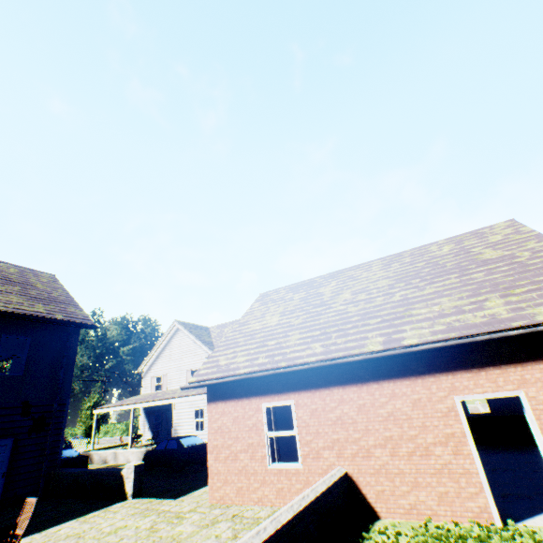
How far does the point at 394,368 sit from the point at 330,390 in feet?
5.72

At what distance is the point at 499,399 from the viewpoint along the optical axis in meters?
14.0

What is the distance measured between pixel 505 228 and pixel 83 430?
47794mm

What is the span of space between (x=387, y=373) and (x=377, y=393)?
0.55 meters

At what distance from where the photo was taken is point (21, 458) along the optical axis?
1184cm

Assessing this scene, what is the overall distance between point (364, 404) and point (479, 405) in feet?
75.2

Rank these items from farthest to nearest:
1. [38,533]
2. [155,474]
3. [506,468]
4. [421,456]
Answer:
[155,474] > [506,468] > [38,533] > [421,456]

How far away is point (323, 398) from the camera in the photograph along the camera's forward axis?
318 inches

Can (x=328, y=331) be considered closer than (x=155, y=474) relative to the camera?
Yes

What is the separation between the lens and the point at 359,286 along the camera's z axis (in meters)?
11.5

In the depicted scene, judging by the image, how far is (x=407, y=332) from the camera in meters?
7.62

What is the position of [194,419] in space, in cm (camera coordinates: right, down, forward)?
(-556, 1069, 2188)

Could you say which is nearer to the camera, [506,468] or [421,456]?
[421,456]

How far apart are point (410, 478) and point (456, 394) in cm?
208

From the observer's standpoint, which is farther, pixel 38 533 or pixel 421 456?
pixel 38 533

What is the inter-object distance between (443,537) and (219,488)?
586cm

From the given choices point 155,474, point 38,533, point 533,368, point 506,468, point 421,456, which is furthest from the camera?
point 155,474

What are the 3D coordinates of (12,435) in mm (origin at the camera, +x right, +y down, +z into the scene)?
(-10080, 6404, 11792)

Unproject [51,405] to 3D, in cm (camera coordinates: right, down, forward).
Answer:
(-957, 587, 1318)

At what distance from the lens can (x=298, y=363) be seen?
8.43 m

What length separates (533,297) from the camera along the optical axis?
6900mm

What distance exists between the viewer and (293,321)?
36.5ft

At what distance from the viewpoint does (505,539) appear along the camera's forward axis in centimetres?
517
